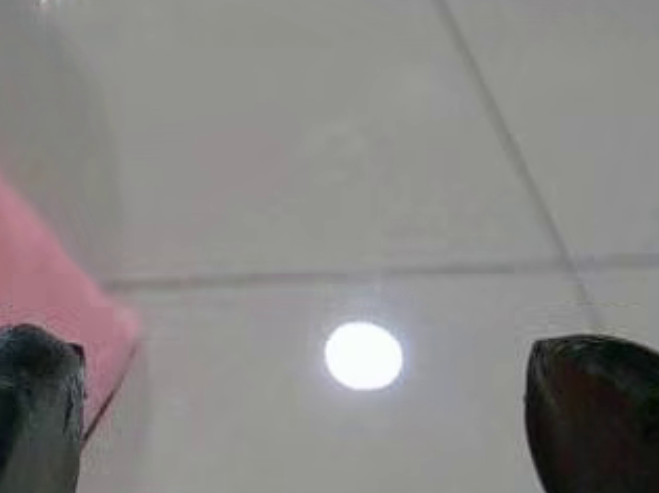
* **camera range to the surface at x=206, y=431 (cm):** 54.3
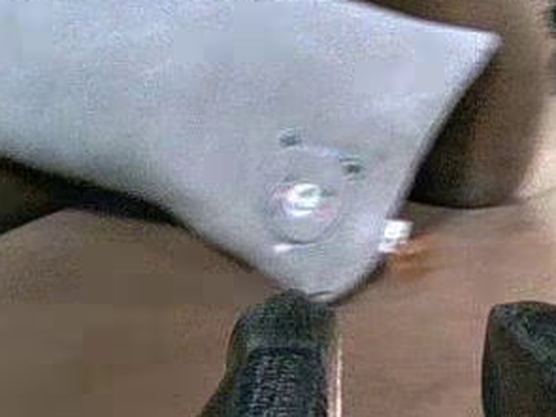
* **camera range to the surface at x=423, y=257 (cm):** 61.8
